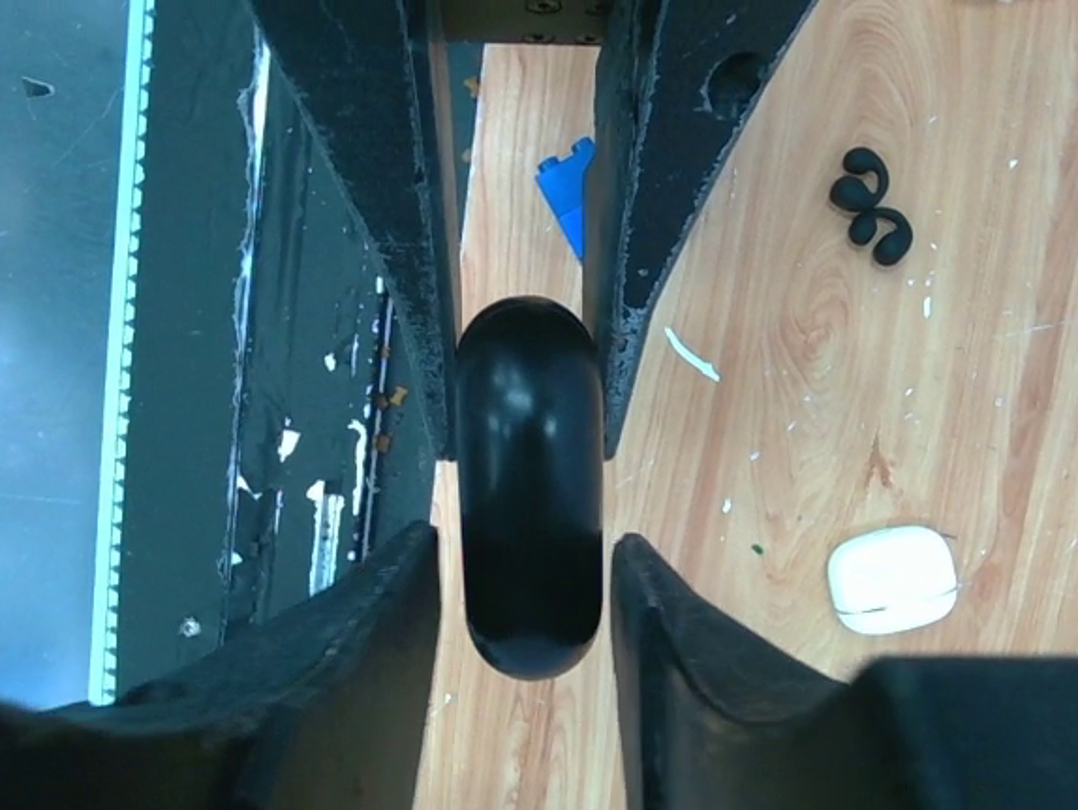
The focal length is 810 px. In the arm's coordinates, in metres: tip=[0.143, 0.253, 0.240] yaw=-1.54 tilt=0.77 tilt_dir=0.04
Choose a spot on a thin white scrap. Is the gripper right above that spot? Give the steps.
Thin white scrap: pixel (705, 367)
Going straight down, the gripper lands at: (523, 544)
Offset right in the image ≈ 0.068 m
Offset up in the image ≈ 0.030 m
Image right, in the arm's axes = (cos(yaw), sin(yaw)) = (cos(-1.54), sin(-1.54)) = (0.031, -1.000)
Image up, in the arm's axes = (-sin(yaw), cos(yaw)) = (1.000, 0.031)
Move = offset right × image right + offset up × image up = 0.068 × (0.031, -1.000) + 0.030 × (1.000, 0.031) = (0.032, -0.067) m
Target = tip + move = (0.143, 0.253) + (0.032, -0.067) = (0.175, 0.186) m
Length of the move = √(0.032² + (-0.067)²) = 0.074 m
Lined up (within 0.02 m)? 0.074 ≥ 0.02, so no
